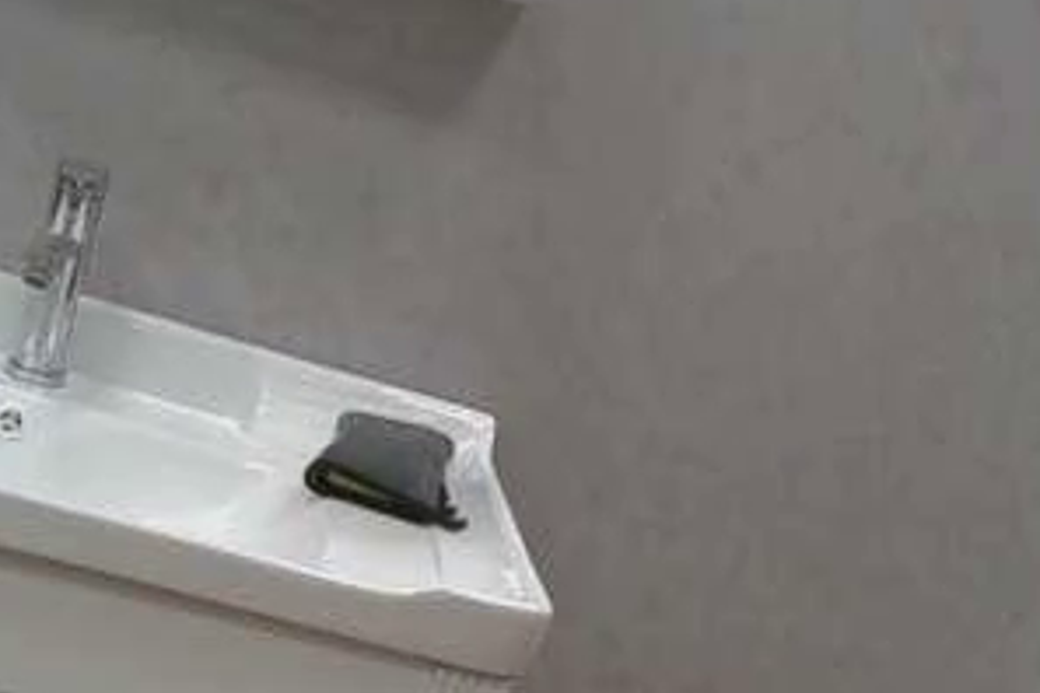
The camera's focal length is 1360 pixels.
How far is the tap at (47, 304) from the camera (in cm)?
113.9
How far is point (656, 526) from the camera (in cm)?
132.5
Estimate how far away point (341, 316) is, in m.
1.24
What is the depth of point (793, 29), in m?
1.23
